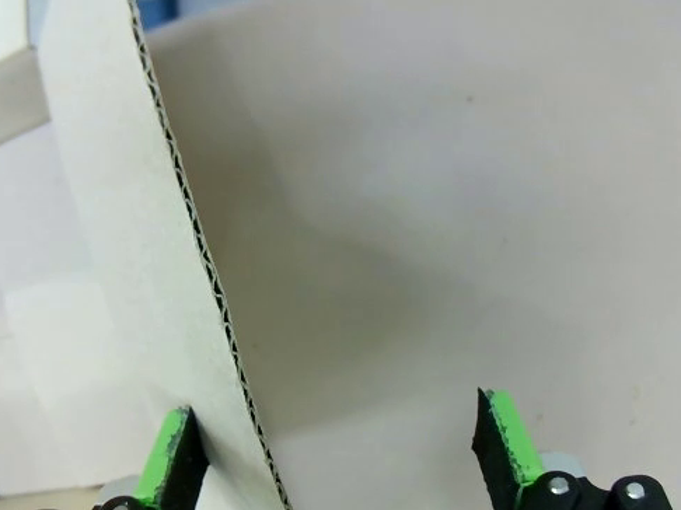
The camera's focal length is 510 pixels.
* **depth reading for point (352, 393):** 310 mm
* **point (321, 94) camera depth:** 289 mm
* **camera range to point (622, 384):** 313 mm
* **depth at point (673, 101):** 290 mm
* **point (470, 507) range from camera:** 322 mm
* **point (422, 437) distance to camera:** 315 mm
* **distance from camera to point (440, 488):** 319 mm
